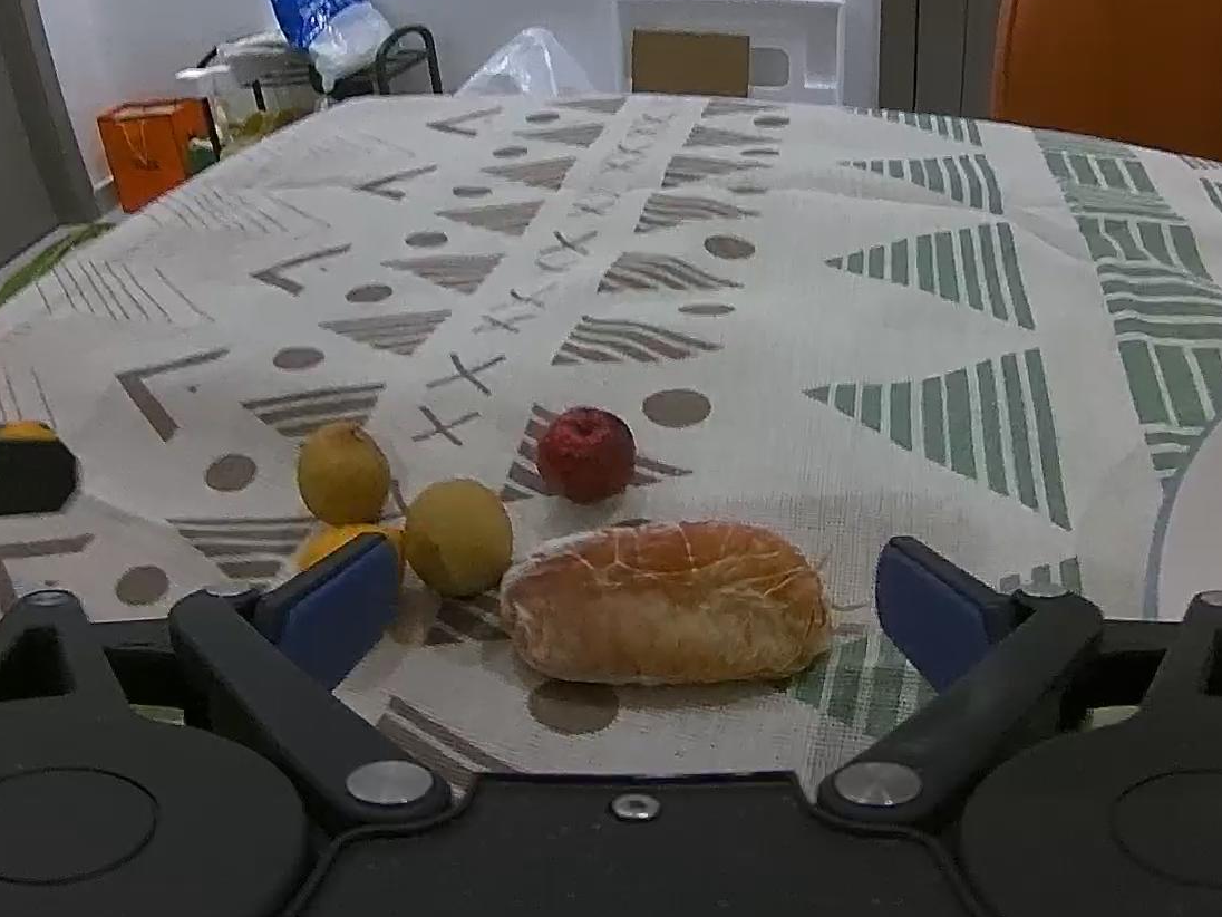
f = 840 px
> Smaller in real life: the red fruit at pixel column 588, row 453 or the peeled pomelo segment?
red fruit
> From the peeled pomelo segment, which vertical direction in the image leads to the red fruit at pixel column 588, row 453? Say up or down.
up
